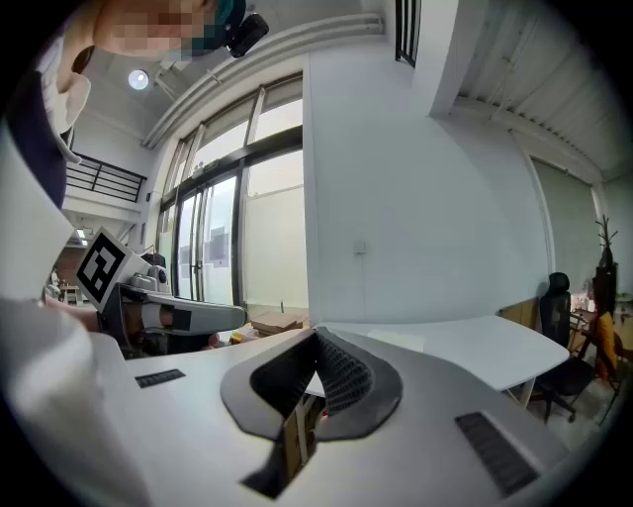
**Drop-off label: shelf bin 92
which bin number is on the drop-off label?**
The label says bin 92.

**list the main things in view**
white table, windows, office chair, coat rack, person, black-and-white marker, gripper

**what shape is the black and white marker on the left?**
It's a square, tilted at an angle.

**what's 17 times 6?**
17 times 6 is 102.

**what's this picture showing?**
A fisheye view of a bright indoor workspace with a white table, tall windows, a black office chair and a person leaning in at the upper left.

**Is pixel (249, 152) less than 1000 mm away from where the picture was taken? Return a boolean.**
false

